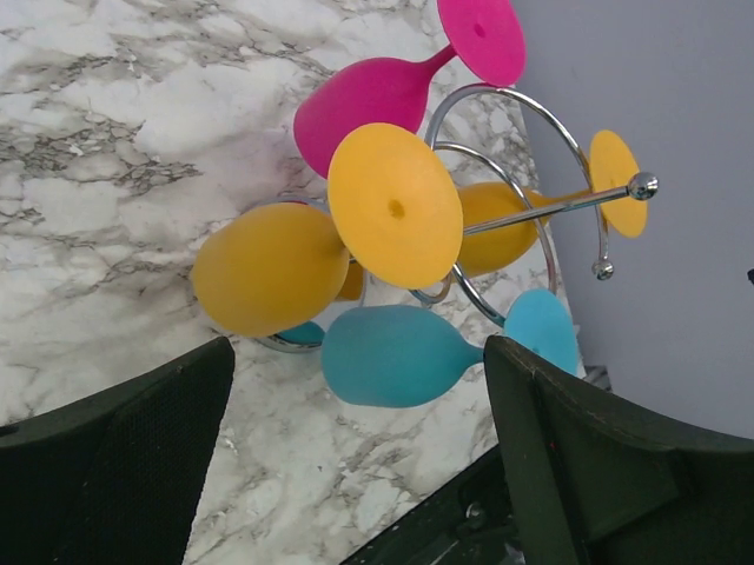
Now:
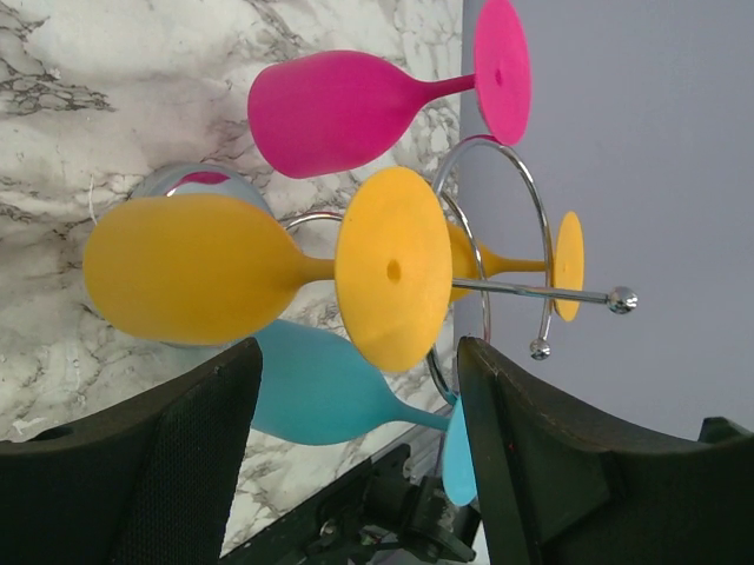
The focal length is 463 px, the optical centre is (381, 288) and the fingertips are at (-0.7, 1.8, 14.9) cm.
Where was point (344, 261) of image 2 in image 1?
[339, 210]
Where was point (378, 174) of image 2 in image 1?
[354, 132]
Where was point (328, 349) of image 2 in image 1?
[398, 316]
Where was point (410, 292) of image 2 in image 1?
[417, 224]
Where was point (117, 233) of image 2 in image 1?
[209, 253]
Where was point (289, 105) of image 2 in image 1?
[323, 122]
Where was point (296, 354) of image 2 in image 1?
[371, 327]
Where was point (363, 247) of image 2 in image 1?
[357, 196]
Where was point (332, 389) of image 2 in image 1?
[407, 347]
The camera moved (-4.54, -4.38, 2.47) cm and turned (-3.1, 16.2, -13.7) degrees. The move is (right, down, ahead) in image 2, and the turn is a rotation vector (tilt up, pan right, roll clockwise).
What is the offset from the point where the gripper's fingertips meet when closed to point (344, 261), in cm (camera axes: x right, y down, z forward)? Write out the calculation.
Match in image 1: (339, 210)
Lens distortion: small
Without the rotation = (339, 210) rotated by (3.1, -16.2, 13.7) degrees = (225, 153)
Shift in x = 225 - 344 = -119 px
Pixels from centre = 225 - 381 = -156 px
Depth = (focal length × move right - pixels from centre × move ahead) / shift = (463 × (-4.54) - (-156) × 2.47) / (-119) = (-2102.02 - (-385.32)) / (-119) = -1716.7 / (-119) = 14.4 cm
Right of the camera = (x - centre x) × depth / focal length = (344 - 381) × 14.4 / 463 = -1.2 cm
Down from the camera = (y - centre y) × depth / focal length = (261 - 288) × 14.4 / 463 = -0.8 cm
Offset = (right, down, depth) - fingertips = (-1.2, -0.8, 14.4) - (-0.7, 1.8, 14.9) = (-0.5, -2.6, -0.5) cm
Would the fingertips close on that exact spot? no
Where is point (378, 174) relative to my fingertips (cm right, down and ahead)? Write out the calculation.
Match in image 1: (354, 132)
Lens distortion: small
Without the rotation = (354, 132) rotated by (3.1, -16.2, 13.7) degrees = (261, 77)
Shift in x = 261 - 378 = -117 px
Pixels from centre = 261 - 381 = -120 px
Depth = (focal length × move right - pixels from centre × move ahead) / shift = (463 × (-4.54) - (-120) × 2.47) / (-117) = (-2102.02 - (-296.4)) / (-117) = -1805.62 / (-117) = 15.4 cm
Right of the camera = (x - centre x) × depth / focal length = (378 - 381) × 15.4 / 463 = -0.1 cm
Down from the camera = (y - centre y) × depth / focal length = (174 - 288) × 15.4 / 463 = -3.8 cm
Offset = (right, down, depth) - fingertips = (-0.1, -3.8, 15.4) - (-0.7, 1.8, 14.9) = (0.6, -5.6, 0.5) cm
Would the fingertips close on that exact spot? no
